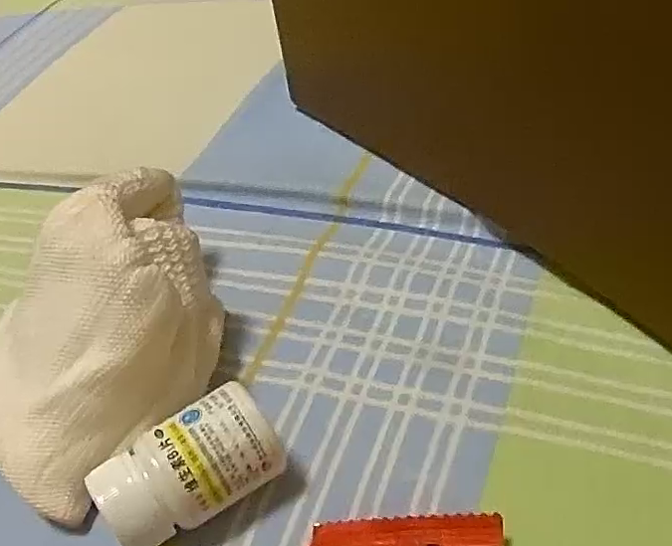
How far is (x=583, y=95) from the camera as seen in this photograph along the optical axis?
184mm

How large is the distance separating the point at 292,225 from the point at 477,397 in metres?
0.098

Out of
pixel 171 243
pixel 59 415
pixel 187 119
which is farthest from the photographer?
pixel 187 119

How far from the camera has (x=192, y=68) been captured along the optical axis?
1.195 feet

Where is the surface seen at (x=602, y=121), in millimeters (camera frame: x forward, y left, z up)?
(183, -67, 42)

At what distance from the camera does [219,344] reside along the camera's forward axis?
231 mm

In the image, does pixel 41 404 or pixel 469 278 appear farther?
pixel 469 278

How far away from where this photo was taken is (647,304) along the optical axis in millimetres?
205

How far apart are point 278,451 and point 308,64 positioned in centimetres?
16.8

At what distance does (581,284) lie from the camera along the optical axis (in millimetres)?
230

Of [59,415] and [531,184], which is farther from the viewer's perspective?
[531,184]

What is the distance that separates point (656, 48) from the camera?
0.156 metres

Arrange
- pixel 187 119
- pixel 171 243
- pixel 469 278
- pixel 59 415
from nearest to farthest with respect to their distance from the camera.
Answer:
pixel 59 415, pixel 171 243, pixel 469 278, pixel 187 119

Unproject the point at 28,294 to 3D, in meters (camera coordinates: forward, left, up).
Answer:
(0.202, 0.088, -0.003)

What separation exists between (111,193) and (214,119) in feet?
0.425

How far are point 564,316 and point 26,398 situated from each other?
0.159m

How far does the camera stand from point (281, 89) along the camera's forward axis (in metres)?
0.335

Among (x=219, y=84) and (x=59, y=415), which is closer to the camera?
(x=59, y=415)

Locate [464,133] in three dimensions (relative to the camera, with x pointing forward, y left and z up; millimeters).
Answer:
(236, -40, 46)

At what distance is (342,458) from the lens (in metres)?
0.195

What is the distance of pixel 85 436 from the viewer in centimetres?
18.4

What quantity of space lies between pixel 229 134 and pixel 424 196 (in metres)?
0.094

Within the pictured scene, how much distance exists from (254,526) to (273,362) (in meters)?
0.055
